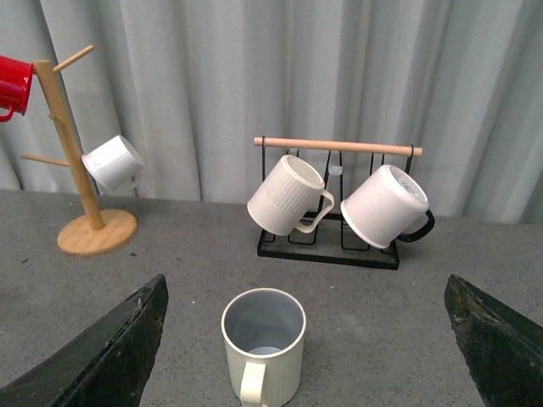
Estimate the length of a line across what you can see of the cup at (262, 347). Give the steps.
Physical span ≈ 7.0 cm
Edges: (226, 347), (302, 347)
Apparent span = 302 − 226 = 76 px
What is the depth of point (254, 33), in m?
0.524
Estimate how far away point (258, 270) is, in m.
0.525
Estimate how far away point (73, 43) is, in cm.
54.5
